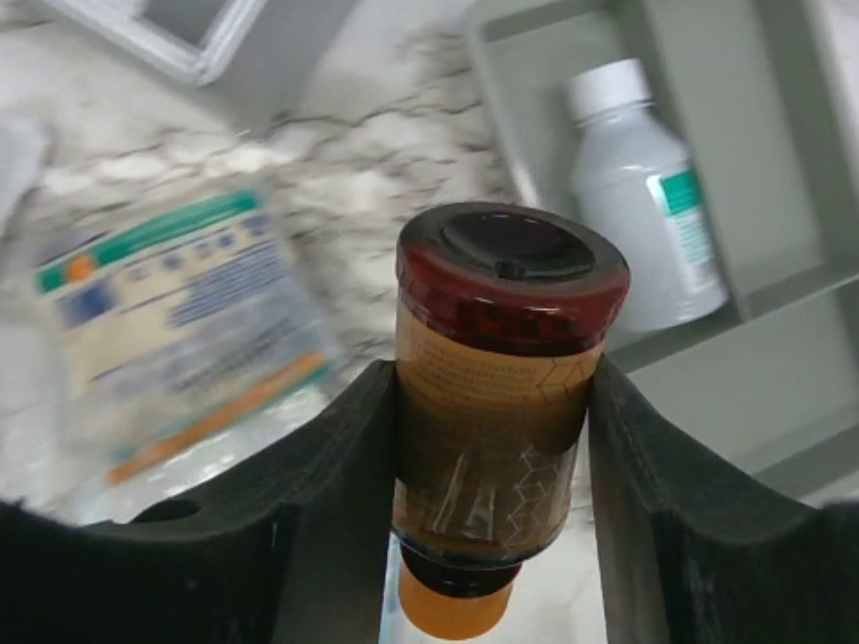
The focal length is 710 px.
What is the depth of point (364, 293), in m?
0.279
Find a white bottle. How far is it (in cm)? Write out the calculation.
Pixel: (635, 189)
Edges: (595, 68), (680, 323)
Size in the image = √((680 − 595)² + (323 − 68)²) = 269 px
Physical size ≈ 9.9 cm
Distance = focal length × physical size ÷ size in the image = 710 × 9.9 ÷ 269 = 26.1 cm
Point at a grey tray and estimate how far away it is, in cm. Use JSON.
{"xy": [795, 382], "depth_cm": 32.6}
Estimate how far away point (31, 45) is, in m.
0.246
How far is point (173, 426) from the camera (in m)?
0.240
